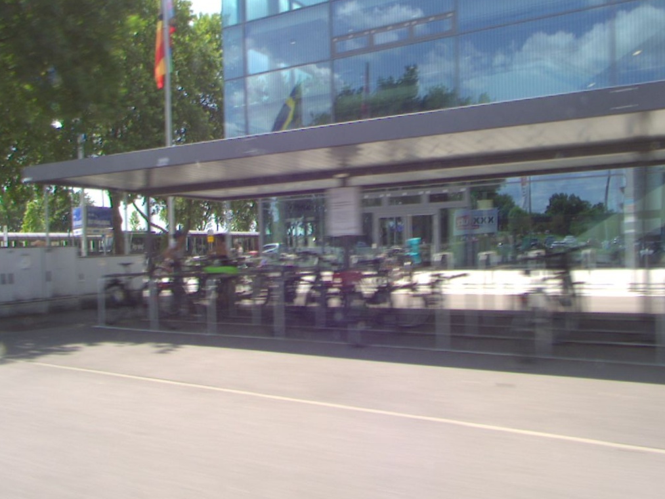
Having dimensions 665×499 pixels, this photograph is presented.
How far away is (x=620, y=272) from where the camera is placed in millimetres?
20334

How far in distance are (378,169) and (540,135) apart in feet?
9.68

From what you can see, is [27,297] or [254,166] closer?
[254,166]

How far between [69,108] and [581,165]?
9646 millimetres

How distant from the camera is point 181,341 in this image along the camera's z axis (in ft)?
29.6

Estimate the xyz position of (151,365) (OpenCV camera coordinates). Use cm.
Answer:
(-210, 129, 740)

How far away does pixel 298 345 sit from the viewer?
862 centimetres

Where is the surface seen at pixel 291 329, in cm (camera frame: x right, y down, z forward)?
(-60, 110, 924)

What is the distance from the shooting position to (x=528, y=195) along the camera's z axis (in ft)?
239

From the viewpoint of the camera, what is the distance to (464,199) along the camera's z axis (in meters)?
24.2

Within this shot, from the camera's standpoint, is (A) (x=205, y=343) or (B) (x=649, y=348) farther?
(A) (x=205, y=343)

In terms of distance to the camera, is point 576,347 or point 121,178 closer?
point 576,347

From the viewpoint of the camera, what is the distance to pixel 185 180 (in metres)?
10.9

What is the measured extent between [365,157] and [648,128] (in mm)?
3410

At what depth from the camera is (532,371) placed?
6.70 meters

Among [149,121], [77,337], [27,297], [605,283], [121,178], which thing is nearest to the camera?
[77,337]

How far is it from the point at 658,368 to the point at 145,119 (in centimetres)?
3775

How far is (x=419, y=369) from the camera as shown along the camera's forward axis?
22.9 ft

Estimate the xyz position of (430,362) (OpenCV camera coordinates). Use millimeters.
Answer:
(1109, 1228, 7307)

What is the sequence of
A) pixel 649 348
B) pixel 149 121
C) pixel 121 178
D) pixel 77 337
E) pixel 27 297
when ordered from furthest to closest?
1. pixel 149 121
2. pixel 27 297
3. pixel 121 178
4. pixel 77 337
5. pixel 649 348

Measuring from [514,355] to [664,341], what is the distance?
2.25 m

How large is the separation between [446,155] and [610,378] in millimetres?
3615

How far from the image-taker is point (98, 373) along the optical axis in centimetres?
700
